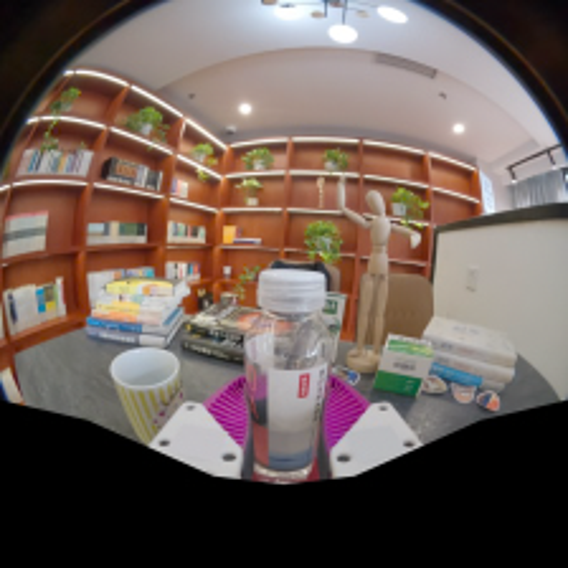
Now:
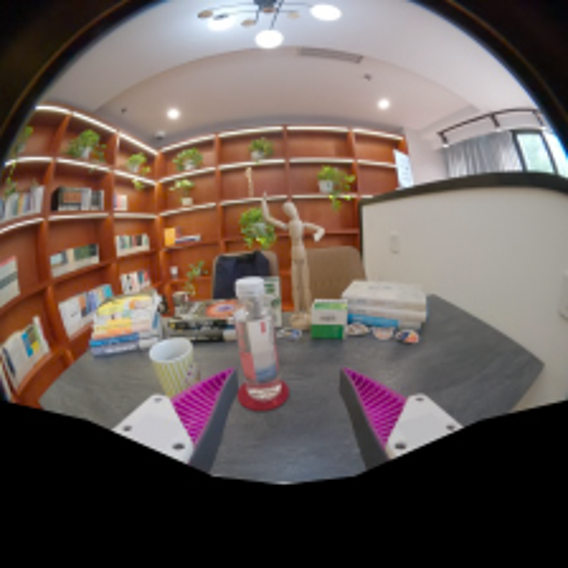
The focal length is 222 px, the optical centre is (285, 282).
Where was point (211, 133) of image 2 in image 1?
[285, 135]
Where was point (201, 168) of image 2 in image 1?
[271, 170]
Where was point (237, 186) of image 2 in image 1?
[306, 194]
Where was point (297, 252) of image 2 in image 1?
[378, 262]
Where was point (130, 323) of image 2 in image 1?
[137, 310]
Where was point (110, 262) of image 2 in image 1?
[157, 245]
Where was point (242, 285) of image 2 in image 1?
[282, 281]
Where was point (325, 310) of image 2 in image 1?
[403, 354]
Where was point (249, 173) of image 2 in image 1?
[321, 183]
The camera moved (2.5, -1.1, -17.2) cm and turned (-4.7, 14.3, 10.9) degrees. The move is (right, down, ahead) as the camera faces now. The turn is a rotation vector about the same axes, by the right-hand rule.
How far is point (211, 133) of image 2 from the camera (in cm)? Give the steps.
In image 1: (285, 135)
Lens distortion: too large to triangulate
Estimated depth ≈ 209.8 cm
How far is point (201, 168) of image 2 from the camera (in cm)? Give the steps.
In image 1: (271, 170)
Lens distortion: too large to triangulate
Estimated depth ≈ 217.5 cm
